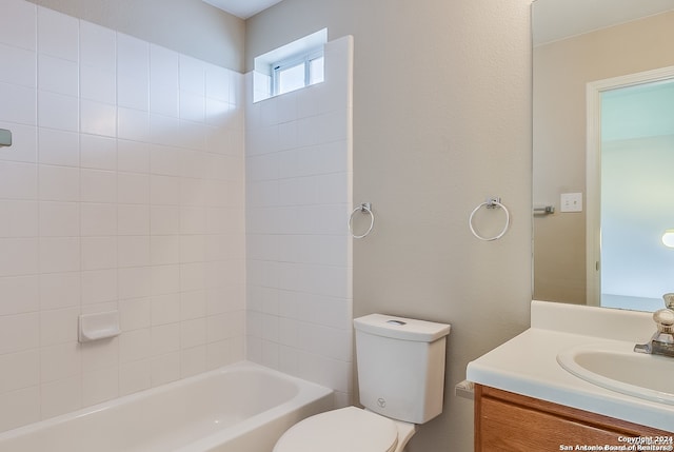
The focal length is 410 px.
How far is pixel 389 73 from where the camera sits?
1927 millimetres

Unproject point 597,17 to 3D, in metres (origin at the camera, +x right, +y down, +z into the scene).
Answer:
(0.88, -0.70, 1.39)

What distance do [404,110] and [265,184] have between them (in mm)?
978

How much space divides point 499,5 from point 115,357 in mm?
2289

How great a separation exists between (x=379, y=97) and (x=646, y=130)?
3.48ft

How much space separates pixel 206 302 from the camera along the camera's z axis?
94.0 inches

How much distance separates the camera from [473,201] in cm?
166

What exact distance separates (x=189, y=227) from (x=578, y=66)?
196 cm

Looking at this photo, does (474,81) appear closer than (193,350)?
Yes

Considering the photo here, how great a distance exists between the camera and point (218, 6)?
2.46 m

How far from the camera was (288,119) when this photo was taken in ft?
7.65

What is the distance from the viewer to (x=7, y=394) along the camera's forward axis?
1.69 m

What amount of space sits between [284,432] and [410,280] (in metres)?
0.82

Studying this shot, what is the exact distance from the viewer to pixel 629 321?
1.30 m

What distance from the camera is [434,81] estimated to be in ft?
5.82

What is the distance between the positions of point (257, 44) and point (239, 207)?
101 centimetres

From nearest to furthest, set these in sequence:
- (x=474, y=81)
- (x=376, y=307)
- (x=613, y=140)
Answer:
(x=613, y=140) < (x=474, y=81) < (x=376, y=307)

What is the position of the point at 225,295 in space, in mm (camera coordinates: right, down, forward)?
(-667, 417, 2482)

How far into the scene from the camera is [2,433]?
1.67 meters

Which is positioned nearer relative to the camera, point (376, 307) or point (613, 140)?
point (613, 140)

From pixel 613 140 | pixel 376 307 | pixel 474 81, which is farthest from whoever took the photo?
pixel 376 307

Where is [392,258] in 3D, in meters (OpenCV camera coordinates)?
(0.26, 0.15, 1.92)
